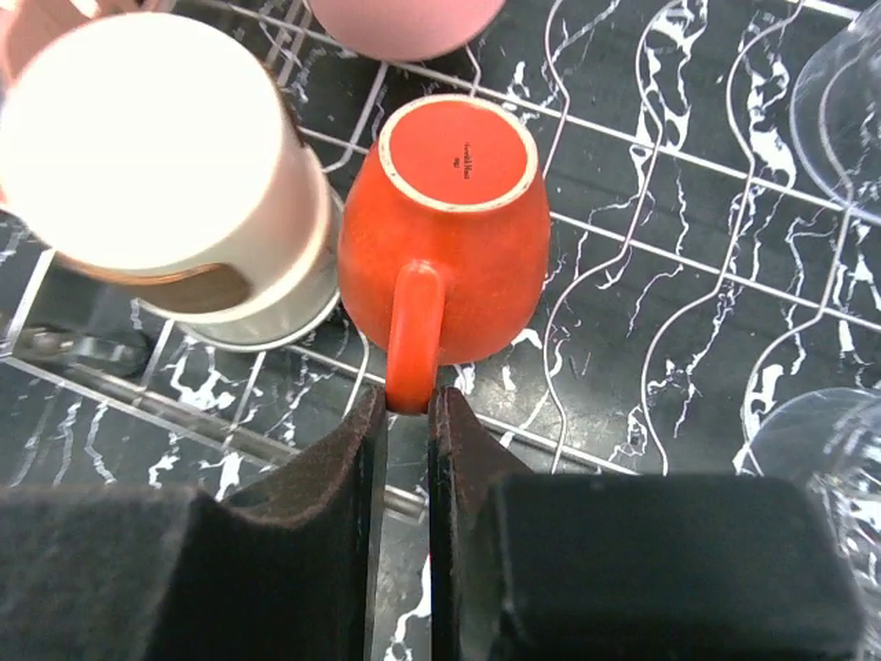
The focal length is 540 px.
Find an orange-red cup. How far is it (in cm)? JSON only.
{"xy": [445, 237], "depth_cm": 12.8}
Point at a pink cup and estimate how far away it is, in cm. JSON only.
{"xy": [393, 30], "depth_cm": 20.5}
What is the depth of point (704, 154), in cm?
25.9
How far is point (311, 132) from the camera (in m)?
0.266
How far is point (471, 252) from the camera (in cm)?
13.2
